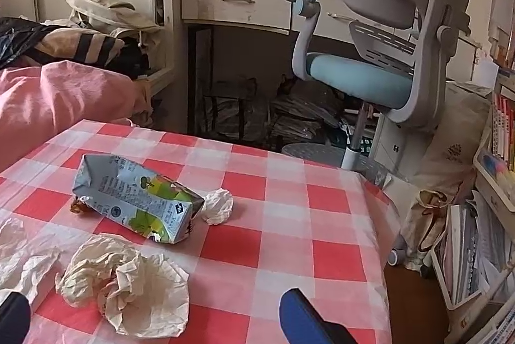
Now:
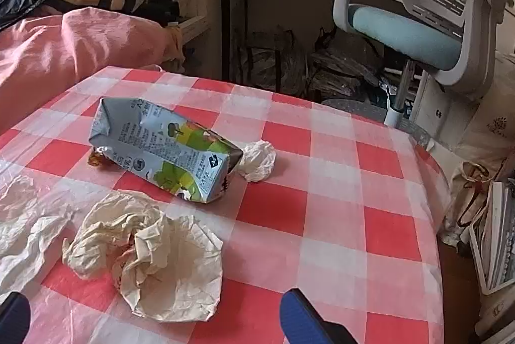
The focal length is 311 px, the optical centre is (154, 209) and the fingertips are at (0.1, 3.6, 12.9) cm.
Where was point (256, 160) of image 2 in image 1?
[216, 206]
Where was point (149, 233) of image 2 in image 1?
[127, 268]
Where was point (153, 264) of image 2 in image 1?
[131, 293]
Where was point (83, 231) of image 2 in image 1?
[72, 267]
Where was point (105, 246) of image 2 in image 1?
[91, 278]
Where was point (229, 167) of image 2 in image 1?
[193, 213]
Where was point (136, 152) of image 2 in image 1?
[113, 201]
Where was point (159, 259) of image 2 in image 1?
[136, 289]
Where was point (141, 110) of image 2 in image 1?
[118, 165]
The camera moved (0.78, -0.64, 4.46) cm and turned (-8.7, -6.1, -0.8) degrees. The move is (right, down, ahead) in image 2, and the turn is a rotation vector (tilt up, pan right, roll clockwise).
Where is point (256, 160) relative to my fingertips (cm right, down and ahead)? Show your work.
Same point in image 1: (216, 206)
Lens distortion: small
Corrected for the turn = (216, 206) rotated by (8.7, 6.1, 0.8) degrees = (253, 159)
Disparity in x = 253 − 256 = -3 px, too small to triangulate
Depth by eye ≈ 27.6 cm
Right of the camera ≈ 9.6 cm
Down from the camera ≈ -4.5 cm
From the fingertips = (right, down, depth) − fingertips = (9.6, -4.5, 27.6) − (0.1, 3.6, 12.9) = (9.5, -8.1, 14.7) cm
Between the fingers? no
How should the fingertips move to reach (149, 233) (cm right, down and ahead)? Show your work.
Same point in image 1: (127, 268)
Lens distortion: small
Corrected for the turn = (127, 268) rotated by (8.7, 6.1, 0.8) degrees = (160, 220)
Disparity in y = 220 − 233 = -13 px
Pixels from centre = 220 − 209 = 11 px
Depth = (focal length × move down − pixels from centre × move ahead) / disparity = (311 × (-0.64) − 11 × 4.46) / (-13) = (-199.04 − 49.06) / (-13) = -248.1 / (-13) = 19.1 cm
Right of the camera = (x − centre x) × depth / focal length = (149 − 154) × 19.1 / 311 = -0.3 cm
Down from the camera = (y − centre y) × depth / focal length = (233 − 209) × 19.1 / 311 = 1.5 cm
From the fingertips = (right, down, depth) − fingertips = (-0.3, 1.5, 19.1) − (0.1, 3.6, 12.9) = (-0.4, -2.1, 6.2) cm
Between the fingers? no
